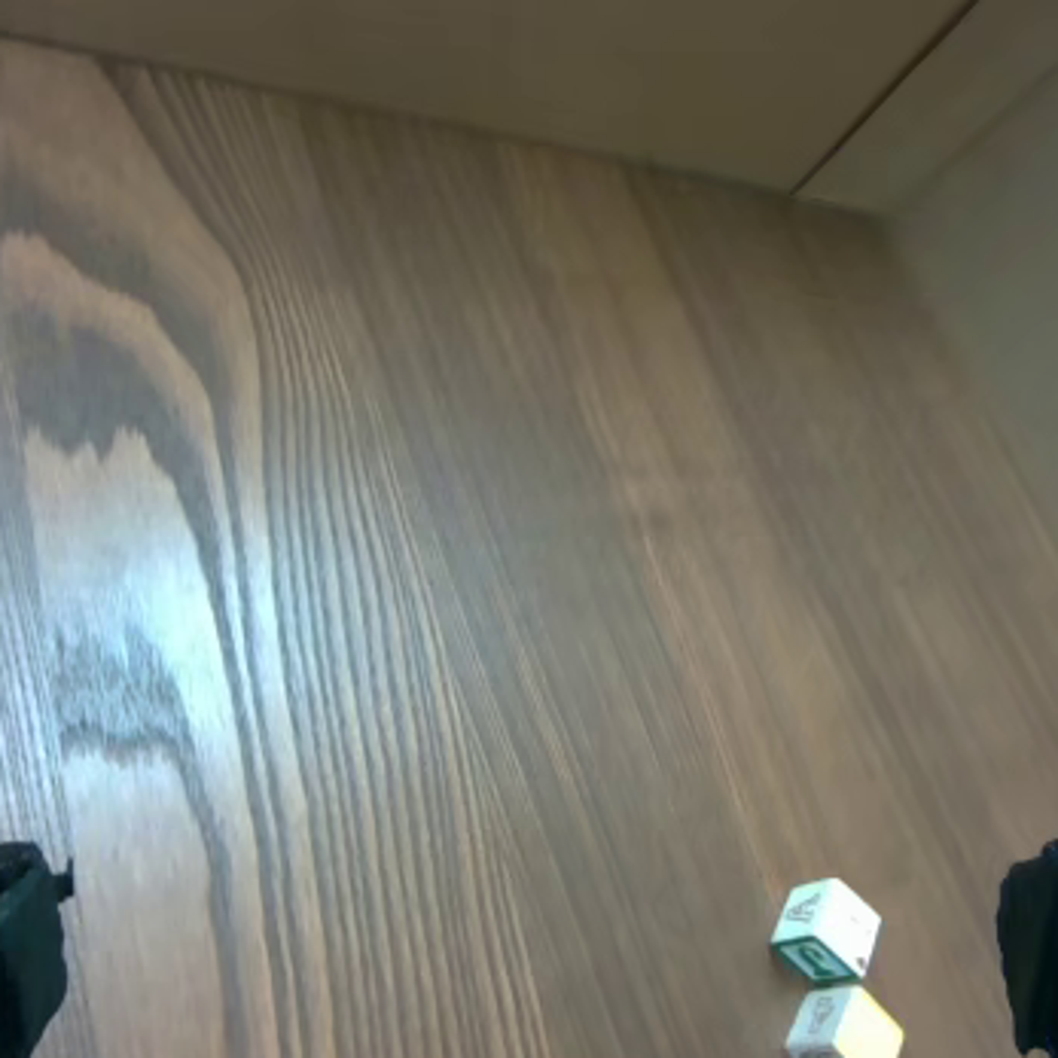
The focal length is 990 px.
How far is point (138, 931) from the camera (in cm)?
31.7
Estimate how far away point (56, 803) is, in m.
0.322
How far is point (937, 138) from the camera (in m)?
0.737
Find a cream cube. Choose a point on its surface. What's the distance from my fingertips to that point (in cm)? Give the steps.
Where the fingertips would meet: at (537, 901), depth ≈ 9.5 cm
Cream cube: at (827, 928), depth ≈ 41.4 cm
Forward = object depth - fingertip depth = 41.4 - 9.5 = 31.9 cm
Right of the fingertips ≈ 11.9 cm
Down from the fingertips ≈ 12.5 cm
Distance = sqrt(forward^2 + right^2 + down^2) = sqrt(31.9^2 + 11.9^2 + 12.5^2) = 36.3 cm
